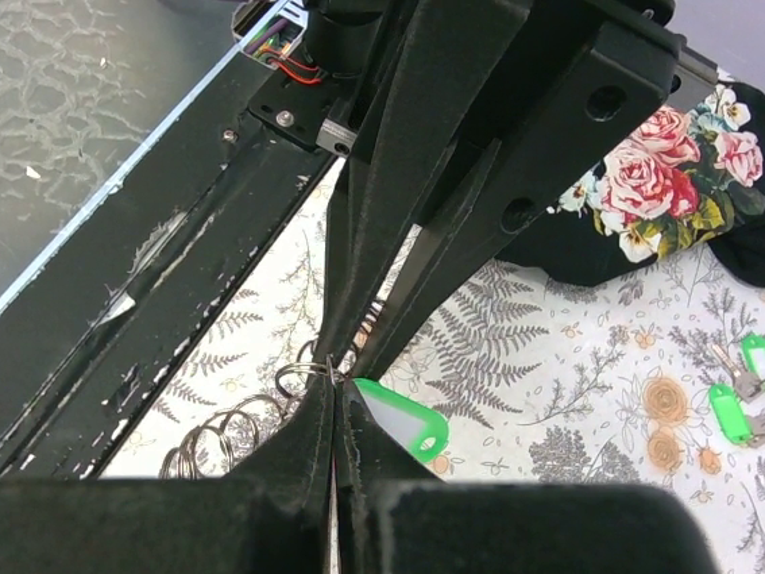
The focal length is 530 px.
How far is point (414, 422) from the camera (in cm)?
16.5
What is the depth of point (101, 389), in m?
0.367
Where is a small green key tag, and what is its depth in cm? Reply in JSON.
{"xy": [733, 423], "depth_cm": 42.3}
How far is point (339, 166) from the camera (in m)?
0.449
